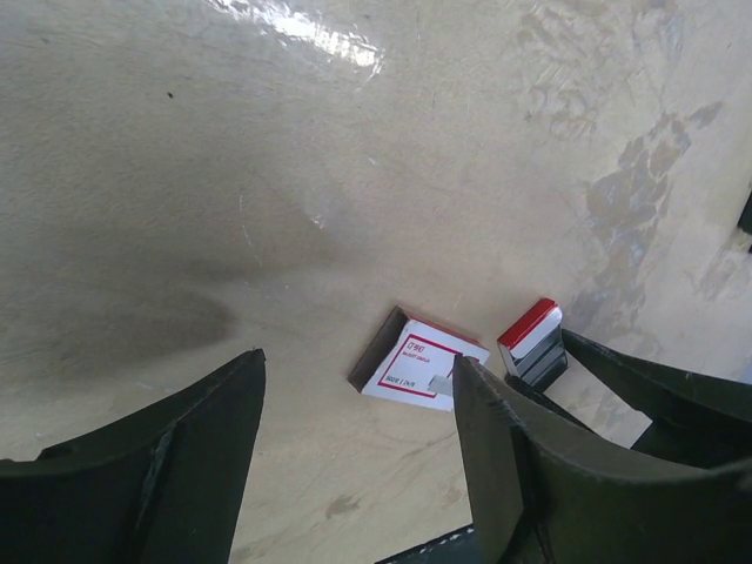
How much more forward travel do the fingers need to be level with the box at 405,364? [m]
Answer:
0.027 meters
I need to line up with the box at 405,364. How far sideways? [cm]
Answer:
right: 1.8 centimeters
